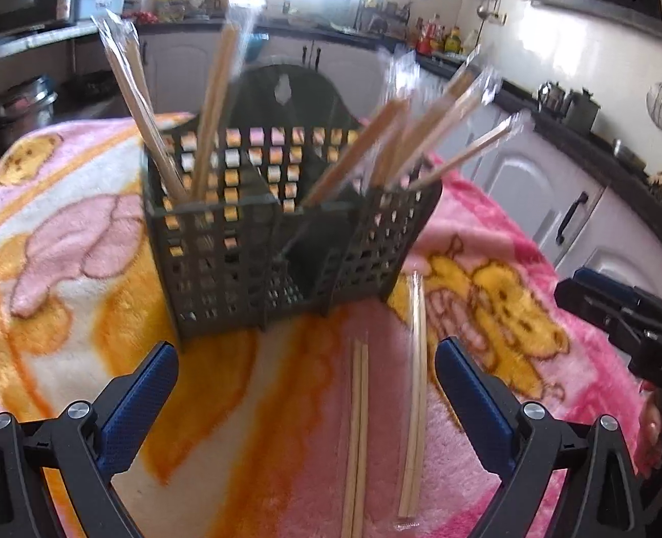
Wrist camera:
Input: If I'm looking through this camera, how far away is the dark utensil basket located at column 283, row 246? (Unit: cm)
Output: It's roughly 17.1 centimetres from the lens.
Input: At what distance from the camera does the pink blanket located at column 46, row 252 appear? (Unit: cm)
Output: 20.5 centimetres.
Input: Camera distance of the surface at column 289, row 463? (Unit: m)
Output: Estimated at 0.154 metres.
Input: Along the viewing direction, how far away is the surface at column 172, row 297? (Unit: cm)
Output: The camera is 16.0 centimetres from the surface at column 172, row 297.
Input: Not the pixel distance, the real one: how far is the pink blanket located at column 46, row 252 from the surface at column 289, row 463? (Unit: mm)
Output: Just about 277 millimetres.
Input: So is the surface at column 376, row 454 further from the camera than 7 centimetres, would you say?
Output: yes
